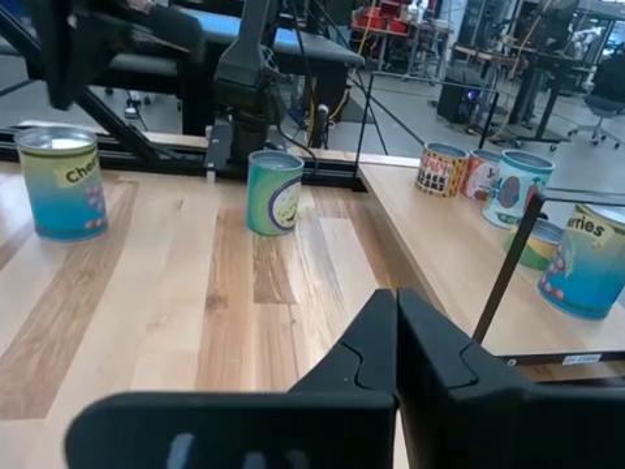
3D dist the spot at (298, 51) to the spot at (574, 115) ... 494.6 centimetres
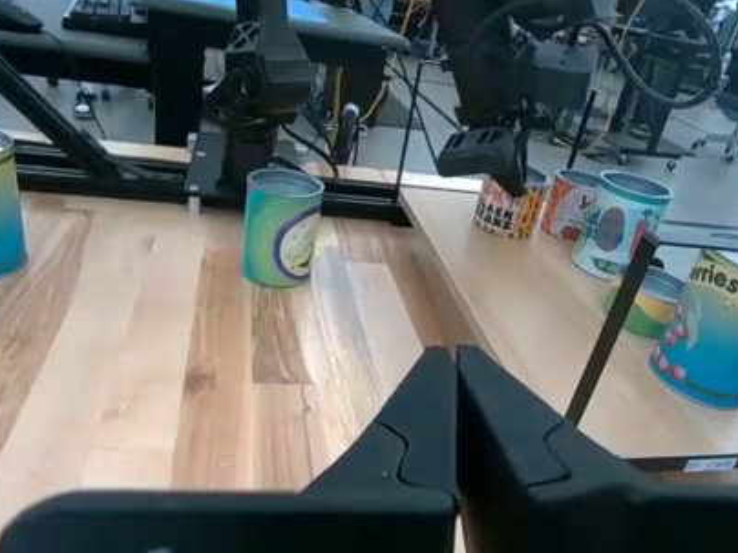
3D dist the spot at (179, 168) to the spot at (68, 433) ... 40.8 centimetres
